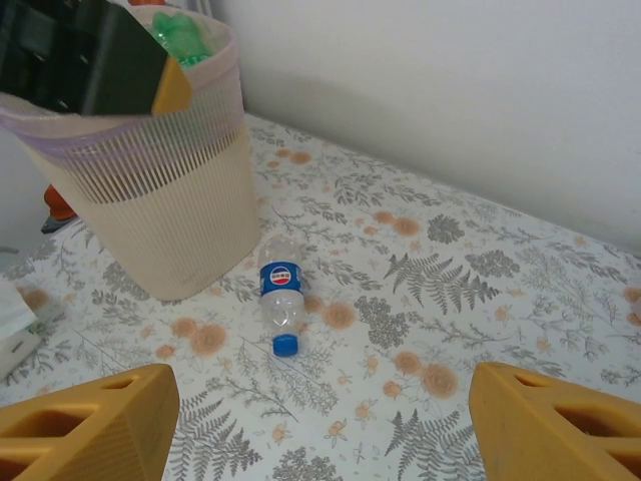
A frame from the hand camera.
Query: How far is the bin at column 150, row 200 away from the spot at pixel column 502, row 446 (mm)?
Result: approximately 416 millimeters
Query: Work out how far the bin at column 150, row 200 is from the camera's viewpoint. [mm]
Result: approximately 422 millimeters
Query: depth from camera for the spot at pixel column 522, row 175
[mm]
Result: approximately 652 millimeters
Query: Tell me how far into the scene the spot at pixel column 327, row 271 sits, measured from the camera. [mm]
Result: approximately 579 millimeters
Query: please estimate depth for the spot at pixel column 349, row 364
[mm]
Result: approximately 480 millimeters
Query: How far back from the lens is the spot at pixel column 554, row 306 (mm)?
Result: approximately 518 millimeters
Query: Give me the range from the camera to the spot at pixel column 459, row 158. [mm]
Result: approximately 703 millimeters
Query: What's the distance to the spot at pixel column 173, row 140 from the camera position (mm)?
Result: approximately 390 millimeters
